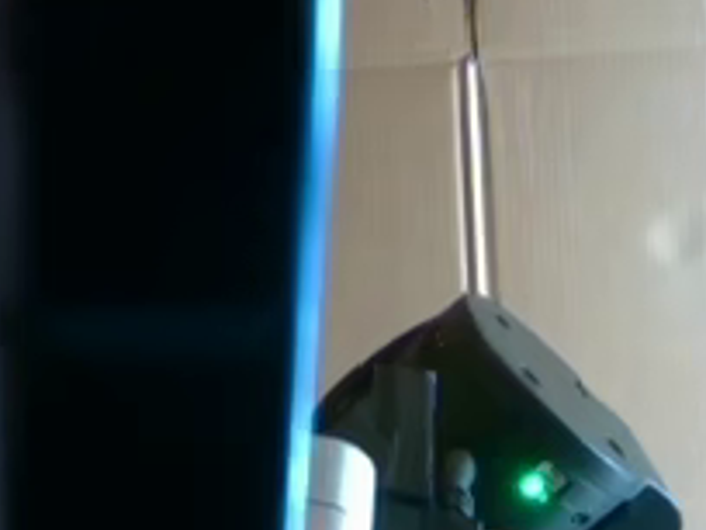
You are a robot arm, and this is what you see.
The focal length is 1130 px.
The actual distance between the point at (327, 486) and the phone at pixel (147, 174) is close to 12.8 cm.
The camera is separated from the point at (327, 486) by 17.0 cm.
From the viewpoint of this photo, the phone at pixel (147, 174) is 4.8 cm away.
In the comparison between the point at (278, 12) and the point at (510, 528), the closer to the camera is the point at (278, 12).
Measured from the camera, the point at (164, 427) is 5.3 cm away.
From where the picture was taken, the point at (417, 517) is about 17.1 cm away.
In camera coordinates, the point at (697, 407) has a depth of 99.9 cm.
